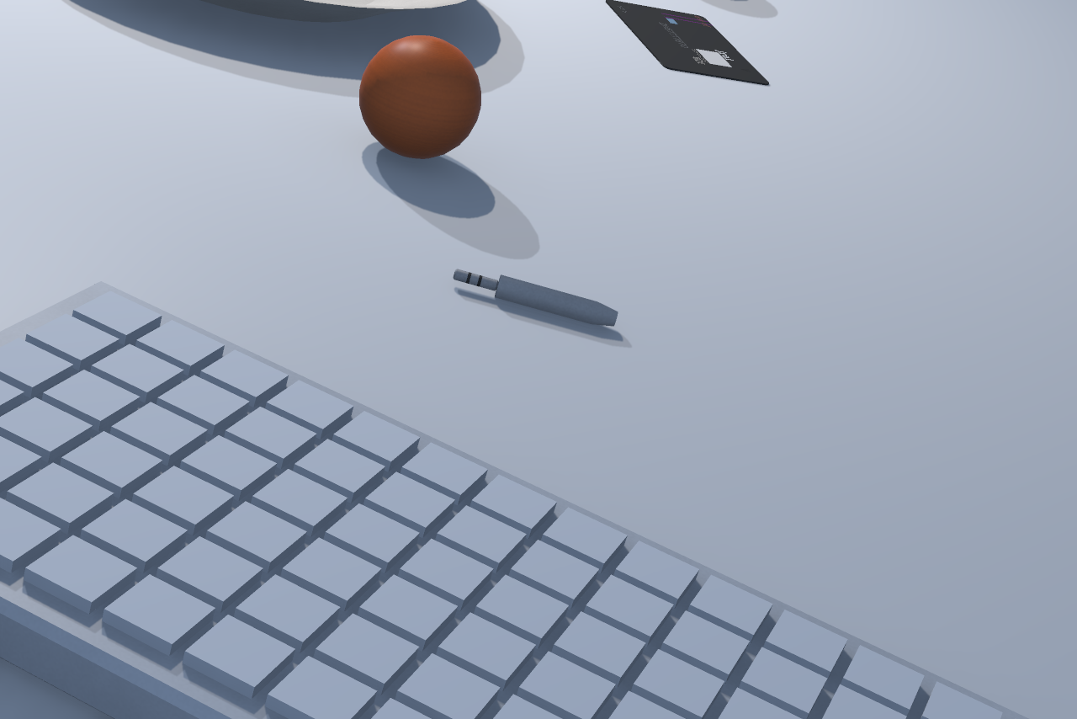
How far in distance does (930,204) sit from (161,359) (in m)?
0.410

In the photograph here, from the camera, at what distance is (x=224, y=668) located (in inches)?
14.43

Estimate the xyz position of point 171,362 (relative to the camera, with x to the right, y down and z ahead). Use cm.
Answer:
(-9.1, 0.1, 46.6)

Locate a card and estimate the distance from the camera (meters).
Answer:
[686,42], 0.882 meters

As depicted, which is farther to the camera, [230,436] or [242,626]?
[230,436]

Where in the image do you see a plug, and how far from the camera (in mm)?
[543, 298], 582 mm

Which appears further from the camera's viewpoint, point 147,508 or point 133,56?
point 133,56

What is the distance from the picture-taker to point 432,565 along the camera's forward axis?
0.417 metres

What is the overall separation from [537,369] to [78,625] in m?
0.208

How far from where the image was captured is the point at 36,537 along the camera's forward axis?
38.7cm

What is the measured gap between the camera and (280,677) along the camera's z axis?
1.226ft

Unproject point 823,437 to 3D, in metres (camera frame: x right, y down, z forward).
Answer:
(0.085, 0.023, 0.564)

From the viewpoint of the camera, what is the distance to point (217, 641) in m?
0.373

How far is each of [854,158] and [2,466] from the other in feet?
1.580

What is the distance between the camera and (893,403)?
23.53 inches

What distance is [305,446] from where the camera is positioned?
17.69 inches

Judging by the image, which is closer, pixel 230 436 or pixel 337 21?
pixel 230 436

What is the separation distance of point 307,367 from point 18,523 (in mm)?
137

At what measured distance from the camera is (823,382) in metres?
0.597
